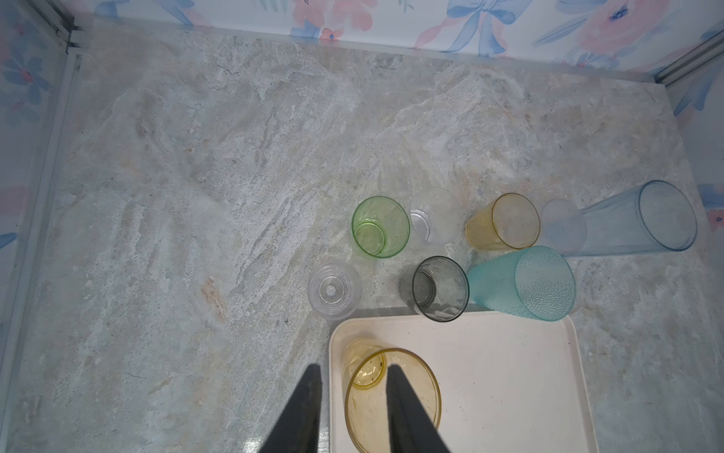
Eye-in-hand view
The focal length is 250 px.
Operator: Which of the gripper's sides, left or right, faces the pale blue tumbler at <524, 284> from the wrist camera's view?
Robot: right
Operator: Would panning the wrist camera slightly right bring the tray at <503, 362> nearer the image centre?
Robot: yes
